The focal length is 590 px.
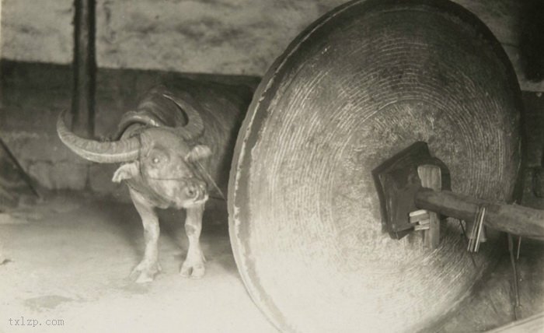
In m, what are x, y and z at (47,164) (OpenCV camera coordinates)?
(-1.91, -0.02, 5.05)

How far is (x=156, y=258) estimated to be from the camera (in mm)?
3541

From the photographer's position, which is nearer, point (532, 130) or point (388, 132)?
point (388, 132)

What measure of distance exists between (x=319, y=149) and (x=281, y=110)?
0.94 ft

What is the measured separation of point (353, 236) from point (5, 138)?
11.2 feet

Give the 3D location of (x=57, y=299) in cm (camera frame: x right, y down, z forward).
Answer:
(-112, 69, 310)

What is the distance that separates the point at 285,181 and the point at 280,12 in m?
2.49

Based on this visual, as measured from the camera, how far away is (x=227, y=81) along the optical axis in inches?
191

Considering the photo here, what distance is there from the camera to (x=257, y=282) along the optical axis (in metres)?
2.63

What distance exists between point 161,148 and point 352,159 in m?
1.00

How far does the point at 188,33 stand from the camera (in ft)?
15.9

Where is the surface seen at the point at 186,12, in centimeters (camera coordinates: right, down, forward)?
(-69, -125, 481)

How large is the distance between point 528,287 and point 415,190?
61.7 inches

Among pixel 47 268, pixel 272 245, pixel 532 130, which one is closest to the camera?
pixel 272 245

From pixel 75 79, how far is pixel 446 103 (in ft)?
10.4

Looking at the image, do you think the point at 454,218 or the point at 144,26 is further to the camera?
the point at 144,26

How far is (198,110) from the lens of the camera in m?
3.75

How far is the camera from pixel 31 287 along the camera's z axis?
3244 millimetres

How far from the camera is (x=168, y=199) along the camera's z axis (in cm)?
317

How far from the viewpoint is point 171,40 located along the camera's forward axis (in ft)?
15.9

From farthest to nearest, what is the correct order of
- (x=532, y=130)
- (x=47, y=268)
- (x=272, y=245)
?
(x=532, y=130)
(x=47, y=268)
(x=272, y=245)

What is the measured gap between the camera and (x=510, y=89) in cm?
325

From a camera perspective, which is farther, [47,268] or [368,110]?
[47,268]
